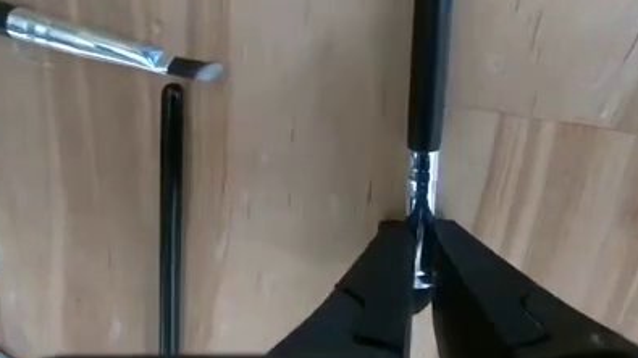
viewer distance to the spot at pixel (503, 299) (inches) = 3
estimated depth of the spot at pixel (301, 91) (inches) = 4
farthest of the spot at pixel (222, 328) and the spot at pixel (554, 104) = spot at pixel (222, 328)
the spot at pixel (4, 155) observed depth (inches) = 4
the spot at pixel (230, 321) vs the spot at pixel (496, 79) farther = spot at pixel (230, 321)
Distance (the spot at pixel (503, 299), the spot at pixel (230, 321)) (inches) = 3
